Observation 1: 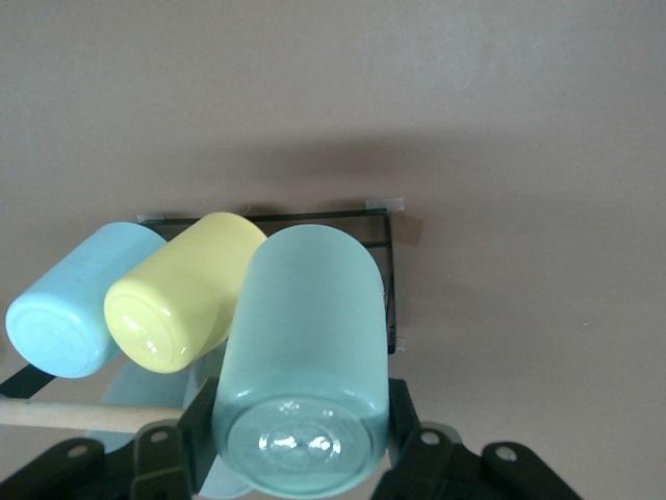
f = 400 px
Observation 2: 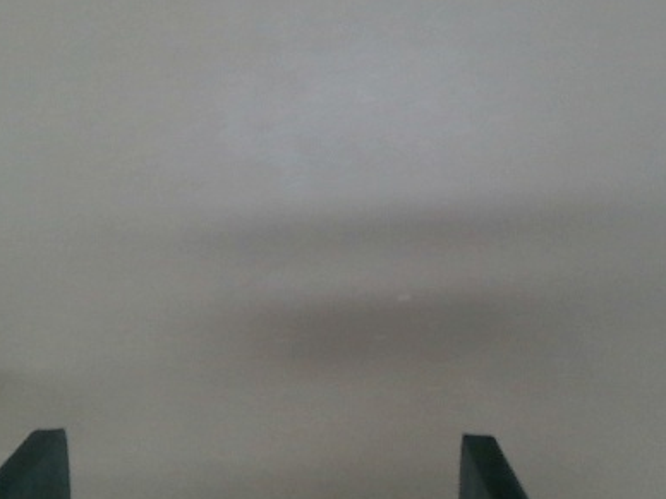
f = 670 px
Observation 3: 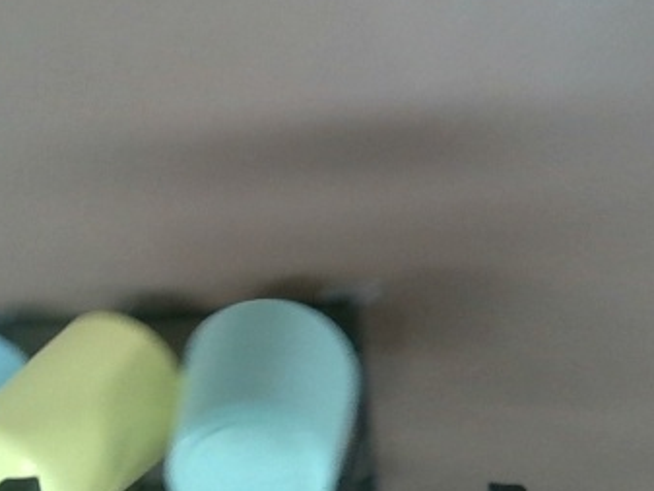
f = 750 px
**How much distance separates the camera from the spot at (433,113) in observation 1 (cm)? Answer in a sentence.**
The distance between the camera and the spot at (433,113) in observation 1 comes out to 29.5cm.

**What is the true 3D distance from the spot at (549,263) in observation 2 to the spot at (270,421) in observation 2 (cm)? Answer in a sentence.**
A straight line from the spot at (549,263) in observation 2 to the spot at (270,421) in observation 2 would be 26.4cm long.

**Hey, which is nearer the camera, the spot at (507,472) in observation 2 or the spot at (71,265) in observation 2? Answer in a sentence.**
Measured from the camera, the closer of the spot at (507,472) in observation 2 and the spot at (71,265) in observation 2 is the spot at (507,472) in observation 2.

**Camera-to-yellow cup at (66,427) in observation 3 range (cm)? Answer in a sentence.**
The yellow cup at (66,427) in observation 3 sits 29.8cm from the camera.

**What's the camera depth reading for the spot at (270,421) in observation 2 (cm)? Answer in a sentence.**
Measured from the camera, the spot at (270,421) in observation 2 is 56.6cm away.

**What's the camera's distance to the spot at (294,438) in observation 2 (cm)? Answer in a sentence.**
The distance from the camera to the spot at (294,438) in observation 2 is 56.7cm.

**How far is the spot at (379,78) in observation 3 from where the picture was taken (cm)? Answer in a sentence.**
The spot at (379,78) in observation 3 has a depth from the camera of 37.8cm.

